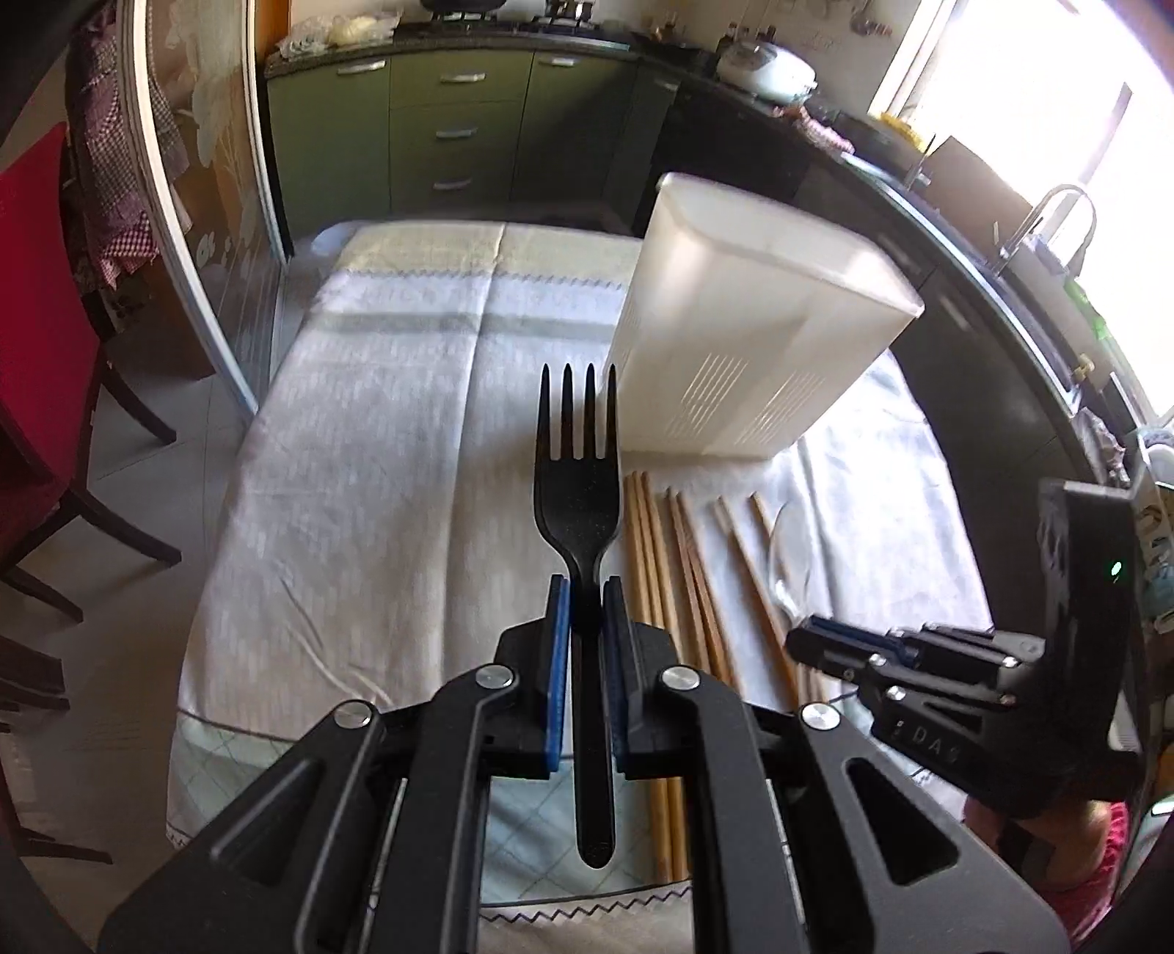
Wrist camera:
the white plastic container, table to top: 15.9 centimetres
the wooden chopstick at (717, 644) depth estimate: 23.4 centimetres
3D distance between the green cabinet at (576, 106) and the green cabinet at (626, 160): 29.8 centimetres
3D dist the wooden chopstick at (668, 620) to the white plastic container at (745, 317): 16.1 centimetres
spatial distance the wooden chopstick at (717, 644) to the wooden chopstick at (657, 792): 8.9 centimetres
